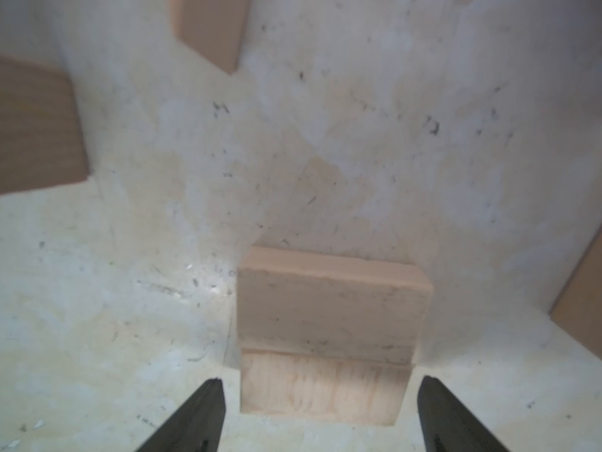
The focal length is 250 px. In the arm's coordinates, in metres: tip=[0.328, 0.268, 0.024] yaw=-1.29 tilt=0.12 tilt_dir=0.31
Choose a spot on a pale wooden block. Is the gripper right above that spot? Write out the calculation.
Pale wooden block: pixel (352, 391)
Going straight down, the gripper lands at: (325, 376)
Gap right in the image ≈ 0.009 m
Gap up in the image ≈ 0.003 m
Image right, in the arm's axes = (cos(yaw), sin(yaw)) = (cos(-1.29), sin(-1.29)) = (0.277, -0.961)
Image up, in the arm's axes = (-sin(yaw), cos(yaw)) = (0.961, 0.277)
Move = gap right × image right + gap up × image up = 0.009 × (0.277, -0.961) + 0.003 × (0.961, 0.277) = (0.005, -0.008) m
Goal = tip + move = (0.328, 0.268) + (0.005, -0.008) = (0.333, 0.260) m
Distance to move = √(0.005² + (-0.008)²) = 0.009 m
Lined up (within 0.02 m)? 0.009 < 0.02, so yes
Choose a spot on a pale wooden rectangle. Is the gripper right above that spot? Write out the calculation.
Pale wooden rectangle: pixel (319, 305)
Going straight down, the gripper lands at: (325, 376)
Gap right in the image ≈ -0.002 m
Gap up in the image ≈ 0.035 m
Image right, in the arm's axes = (cos(yaw), sin(yaw)) = (cos(-1.29), sin(-1.29)) = (0.277, -0.961)
Image up, in the arm's axes = (-sin(yaw), cos(yaw)) = (0.961, 0.277)
Move = gap right × image right + gap up × image up = -0.002 × (0.277, -0.961) + 0.035 × (0.961, 0.277) = (0.033, 0.012) m
Goal = tip + move = (0.328, 0.268) + (0.033, 0.012) = (0.361, 0.280) m
Distance to move = √(0.033² + 0.012²) = 0.035 m
Lined up (within 0.02 m)? 0.035 ≥ 0.02, so no
